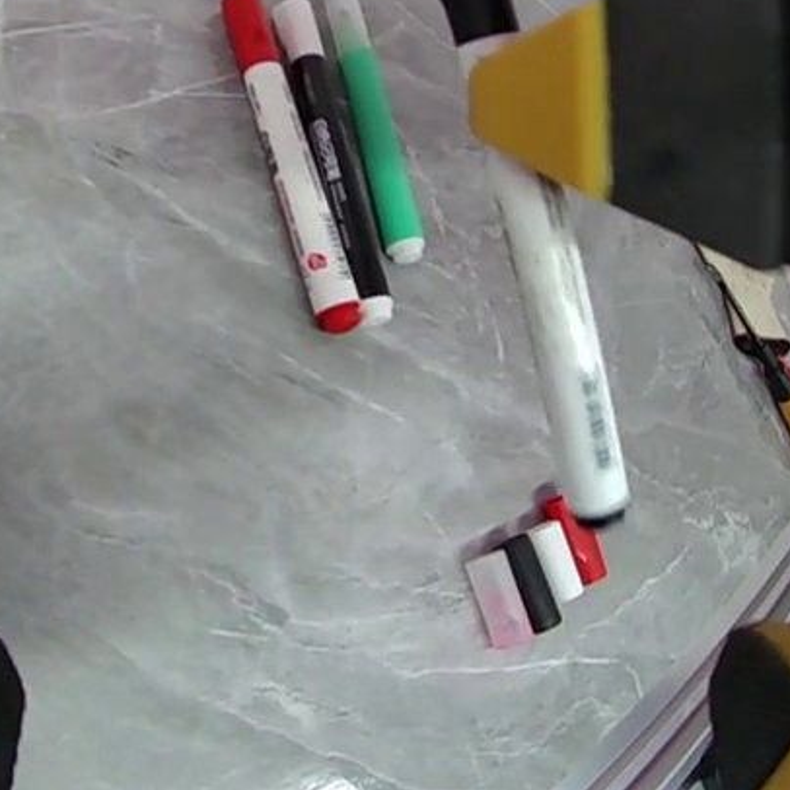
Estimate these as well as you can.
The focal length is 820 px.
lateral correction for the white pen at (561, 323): Right
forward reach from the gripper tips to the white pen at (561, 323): 82 mm
